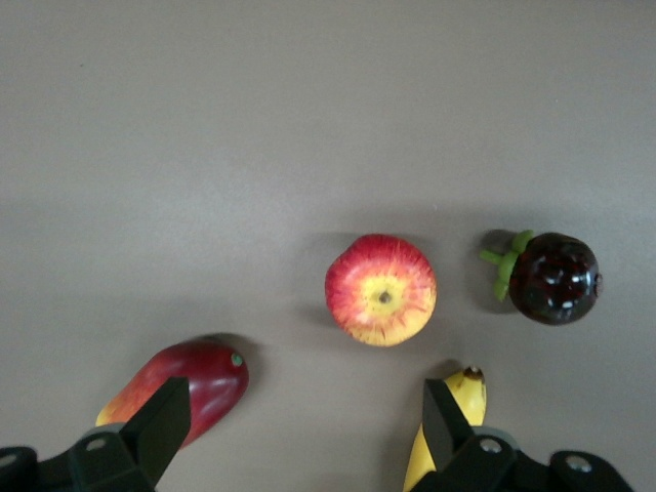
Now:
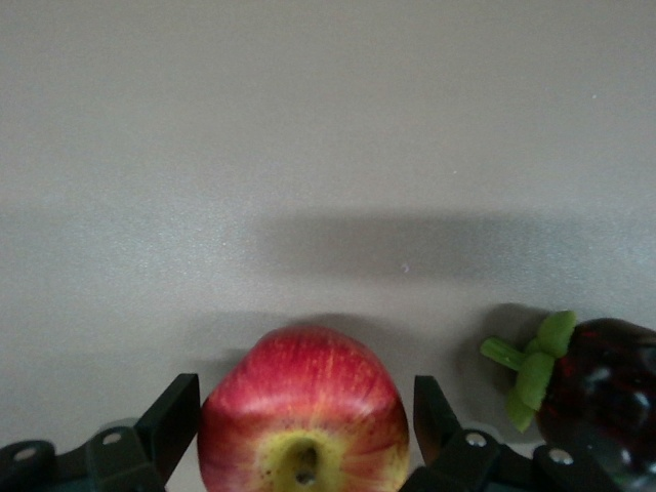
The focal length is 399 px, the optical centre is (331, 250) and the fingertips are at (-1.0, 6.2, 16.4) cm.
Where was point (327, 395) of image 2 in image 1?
[397, 260]
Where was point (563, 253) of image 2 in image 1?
[532, 199]
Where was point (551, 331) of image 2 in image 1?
[518, 241]
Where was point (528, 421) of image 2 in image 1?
[504, 291]
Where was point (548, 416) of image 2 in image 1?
[514, 285]
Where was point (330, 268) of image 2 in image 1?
[389, 206]
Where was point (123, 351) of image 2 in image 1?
[265, 254]
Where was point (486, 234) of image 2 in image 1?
[485, 186]
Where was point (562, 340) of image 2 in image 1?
[523, 245]
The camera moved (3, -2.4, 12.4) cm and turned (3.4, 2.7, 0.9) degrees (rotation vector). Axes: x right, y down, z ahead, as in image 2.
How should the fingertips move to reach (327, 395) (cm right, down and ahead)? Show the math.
In image 1: (397, 260)
Lens distortion: small
With the camera's turn undone = (397, 260) rotated by (-3.4, -2.7, -0.9) degrees = (378, 283)
Parallax in y = 283 - 395 = -112 px
Pixels from centre = 283 - 250 = 33 px
Depth = (focal length · move down - pixels from centre · move ahead) / parallax = (399 · (-2.4) - 33 · 12.4) / (-112) = (-957.6 - 409.2) / (-112) = -1366.8 / (-112) = 12.2 cm
Right of the camera = (x - centre x) · depth / focal length = (327 - 331) · 12.2 / 399 = -0.1 cm
Down from the camera = (y - centre y) · depth / focal length = (395 - 250) · 12.2 / 399 = 4.4 cm
From the fingertips = (right, down, depth) - fingertips = (-0.1, 4.4, 12.2) - (-1.0, 6.2, 16.4) = (0.9, -1.8, -4.2) cm
Between the fingers? no
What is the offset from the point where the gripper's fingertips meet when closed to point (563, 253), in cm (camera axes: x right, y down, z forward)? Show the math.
In image 1: (532, 199)
Lens distortion: small
With the camera's turn undone = (532, 199) rotated by (-3.4, -2.7, -0.9) degrees = (507, 221)
Parallax in x = 507 - 563 = -56 px
Pixels from centre = 507 - 331 = 176 px
Depth = (focal length · move right - pixels from centre · move ahead) / parallax = (399 · 3 - 176 · 12.4) / (-56) = (1197 - 2182.4) / (-56) = -985.4 / (-56) = 17.6 cm
Right of the camera = (x - centre x) · depth / focal length = (563 - 331) · 17.6 / 399 = 10.2 cm
Down from the camera = (y - centre y) · depth / focal length = (253 - 250) · 17.6 / 399 = 0.1 cm
From the fingertips = (right, down, depth) - fingertips = (10.2, 0.1, 17.6) - (-1.0, 6.2, 16.4) = (11.2, -6.1, 1.2) cm
Between the fingers? no
